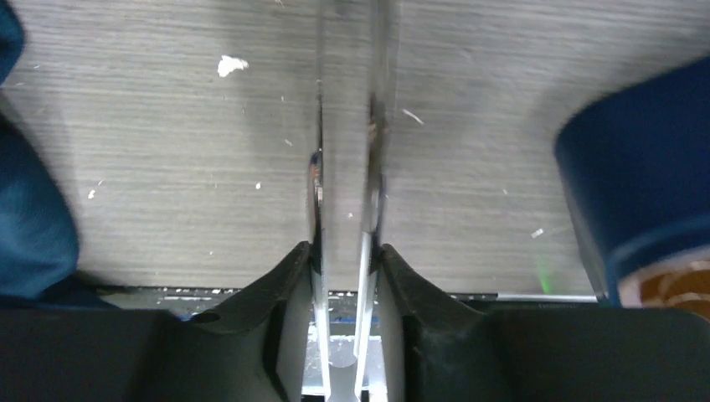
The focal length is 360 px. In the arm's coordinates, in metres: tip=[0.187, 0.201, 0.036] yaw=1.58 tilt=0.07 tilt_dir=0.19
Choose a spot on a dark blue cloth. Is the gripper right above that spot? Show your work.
Dark blue cloth: pixel (38, 229)
Where the gripper would land: (343, 187)
Offset right in the image ≈ -0.137 m
Offset up in the image ≈ -0.005 m
Image right, in the arm's axes = (cos(yaw), sin(yaw)) = (cos(1.58), sin(1.58)) = (-0.009, 1.000)
Image up, in the arm's axes = (-sin(yaw), cos(yaw)) = (-1.000, -0.009)
Move = offset right × image right + offset up × image up = -0.137 × (-0.009, 1.000) + (-0.005) × (-1.000, -0.009) = (0.006, -0.137) m
Target = tip + move = (0.187, 0.201) + (0.006, -0.137) = (0.193, 0.064) m
Length of the move = √(0.006² + (-0.137)²) = 0.137 m
Lined up (within 0.02 m)? 0.137 ≥ 0.02, so no
